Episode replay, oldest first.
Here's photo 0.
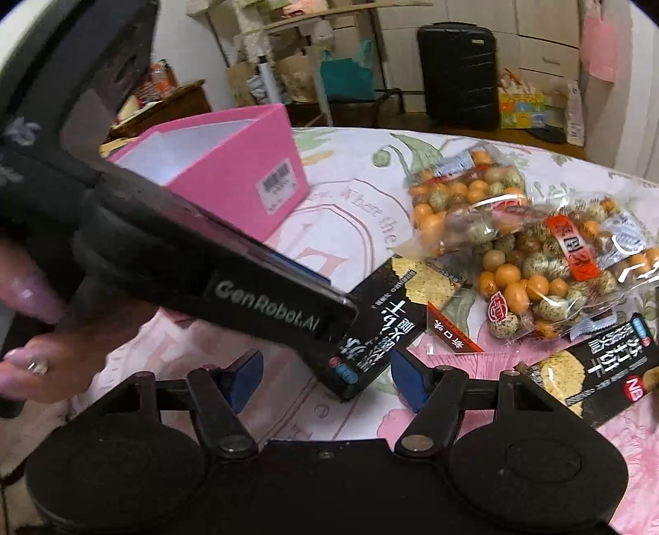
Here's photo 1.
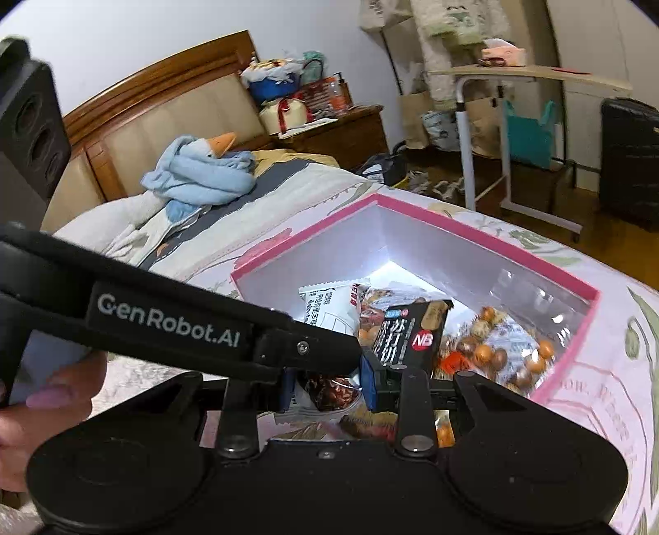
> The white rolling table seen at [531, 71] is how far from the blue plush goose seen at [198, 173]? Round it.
0.98m
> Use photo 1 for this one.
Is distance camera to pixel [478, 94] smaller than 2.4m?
yes
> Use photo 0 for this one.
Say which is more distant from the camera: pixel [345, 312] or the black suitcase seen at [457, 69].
the black suitcase seen at [457, 69]
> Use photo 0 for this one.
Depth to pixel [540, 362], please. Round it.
0.15m
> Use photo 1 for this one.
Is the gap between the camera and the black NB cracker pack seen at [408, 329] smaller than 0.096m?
no
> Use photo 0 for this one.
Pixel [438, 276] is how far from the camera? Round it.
0.20m
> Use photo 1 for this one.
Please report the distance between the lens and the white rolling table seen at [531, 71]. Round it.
0.49m
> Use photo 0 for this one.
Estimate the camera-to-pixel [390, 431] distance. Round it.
0.16m
